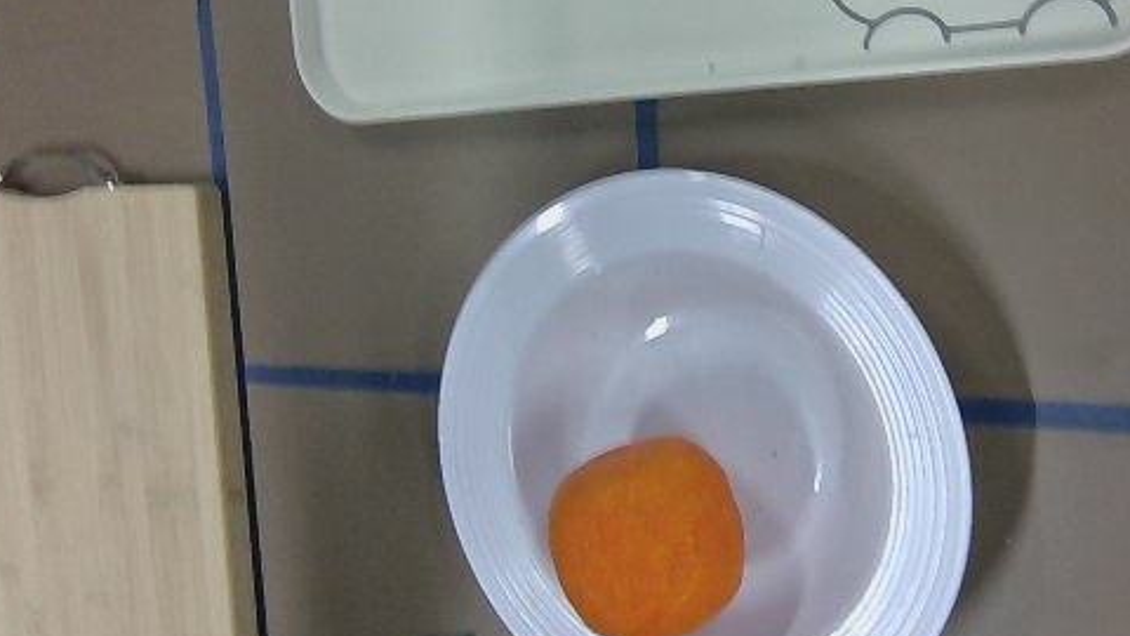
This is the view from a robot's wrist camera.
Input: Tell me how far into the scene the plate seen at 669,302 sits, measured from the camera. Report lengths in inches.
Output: The estimated depth of the plate seen at 669,302 from the camera is 17.0 inches.
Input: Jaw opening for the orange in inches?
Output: The real-world width of the orange is close to 2.8 inches.
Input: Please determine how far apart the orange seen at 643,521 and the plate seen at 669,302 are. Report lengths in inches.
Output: distance from the orange seen at 643,521 to the plate seen at 669,302 is roughly 3.5 inches
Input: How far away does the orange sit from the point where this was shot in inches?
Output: The distance from the camera to the orange is 15.4 inches.
